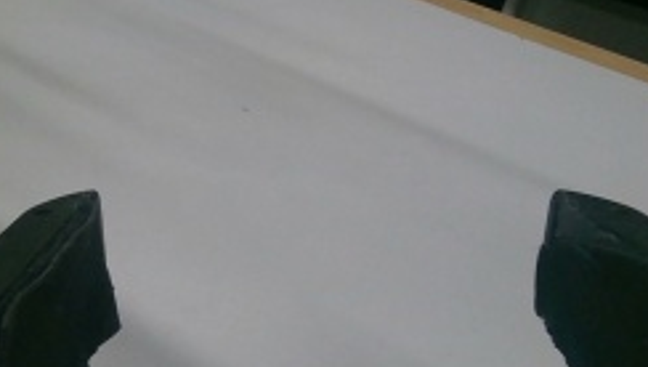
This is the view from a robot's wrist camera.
What's the distance from my viewpoint to the spot at (620, 33)? Answer in centimeters. Number only.
Answer:
157.3
Which would the camera see as farther away: the spot at (49, 51) or the spot at (155, 142)?
Answer:
spot at (49, 51)
i need the depth for the spot at (46, 11)
Answer in centimeters. Number only.
Answer:
31.6
The spot at (370, 243) — depth? Answer in centimeters. Number only.
Answer:
22.2
How far is the spot at (195, 264) to the spot at (370, 243)? Answer in centimeters. Number only.
Answer:
6.8
